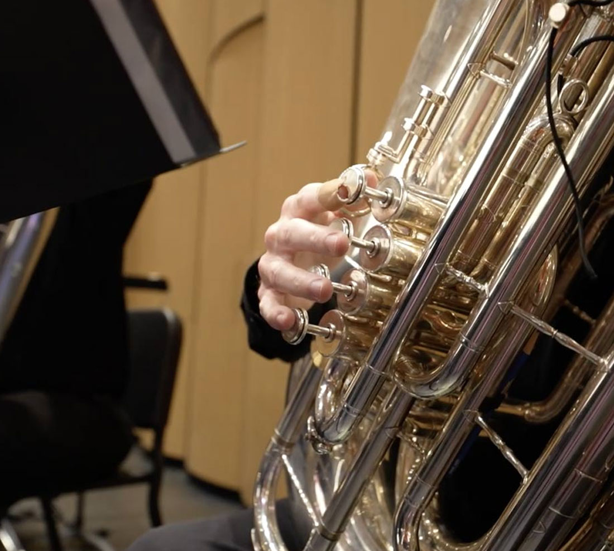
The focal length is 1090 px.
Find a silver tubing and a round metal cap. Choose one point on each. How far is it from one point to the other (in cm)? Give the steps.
Silver tubing: pixel (445, 245), depth ~ 83.1 cm
Round metal cap: pixel (380, 250), depth ~ 85.7 cm
Difference across the image ~ 4.7 cm
Depth difference = 85.7 - 83.1 = 2.6 cm
Distance = sqrt(difference across the image**2 + depth difference**2) = sqrt(4.7**2 + 2.6**2) = 5.4 cm
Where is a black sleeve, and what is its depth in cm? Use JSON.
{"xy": [264, 330], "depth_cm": 106.5}
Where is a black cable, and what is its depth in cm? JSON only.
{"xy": [562, 154], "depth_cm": 77.8}
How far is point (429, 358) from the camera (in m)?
0.884
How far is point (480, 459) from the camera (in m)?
0.976
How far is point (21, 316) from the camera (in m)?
1.441
